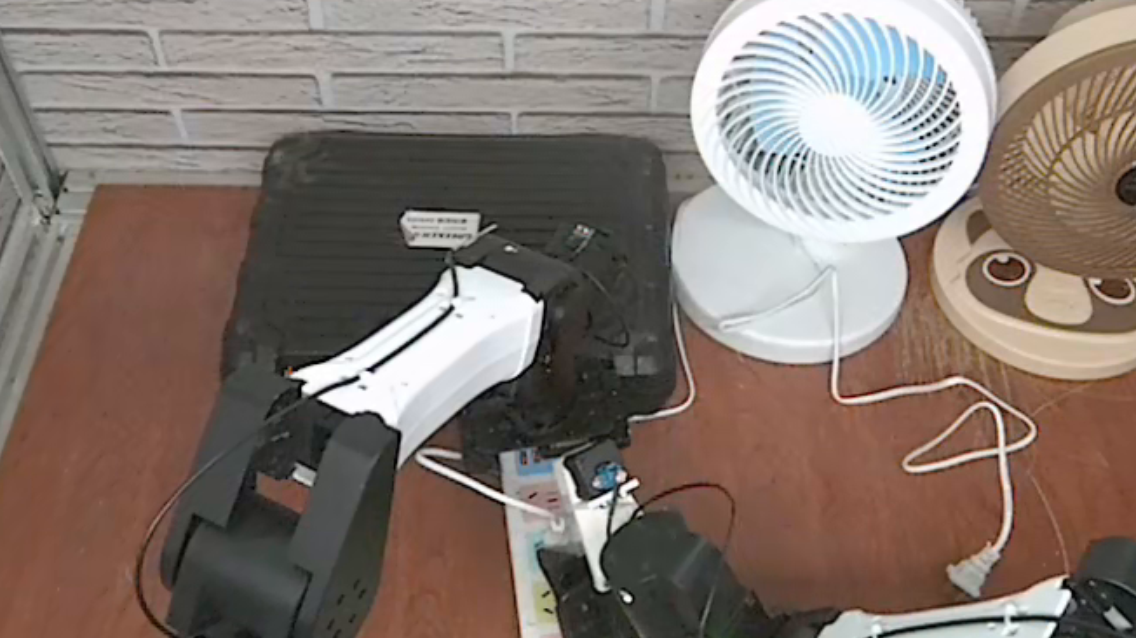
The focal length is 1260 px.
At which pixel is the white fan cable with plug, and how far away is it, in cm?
(974, 579), 94.3 cm
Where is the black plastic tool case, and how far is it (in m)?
(342, 225), 1.088 m
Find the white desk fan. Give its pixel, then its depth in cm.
(837, 131), 93.8 cm
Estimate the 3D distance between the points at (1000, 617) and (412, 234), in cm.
64.6
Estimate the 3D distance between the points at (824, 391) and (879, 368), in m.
0.059
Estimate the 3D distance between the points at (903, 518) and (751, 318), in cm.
20.7
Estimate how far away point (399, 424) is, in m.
0.619
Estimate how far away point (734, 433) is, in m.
1.057
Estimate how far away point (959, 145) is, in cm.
90.8
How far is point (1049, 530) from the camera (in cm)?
100.0
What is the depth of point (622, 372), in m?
1.008
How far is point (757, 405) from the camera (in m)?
1.077
